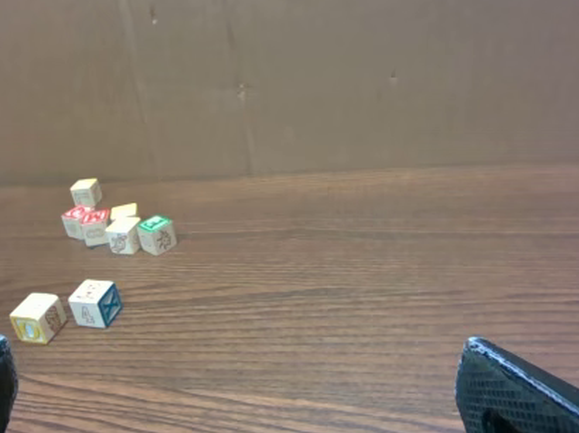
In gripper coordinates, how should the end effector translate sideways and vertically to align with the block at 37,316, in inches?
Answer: 6.6 inches left; 7.2 inches down
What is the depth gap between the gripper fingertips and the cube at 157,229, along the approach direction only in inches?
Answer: 14.1 inches
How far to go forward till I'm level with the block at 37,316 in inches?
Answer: 9.2 inches
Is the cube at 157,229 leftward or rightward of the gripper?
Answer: Left
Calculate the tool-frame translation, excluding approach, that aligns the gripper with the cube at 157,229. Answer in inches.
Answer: 3.3 inches left; 6.5 inches down
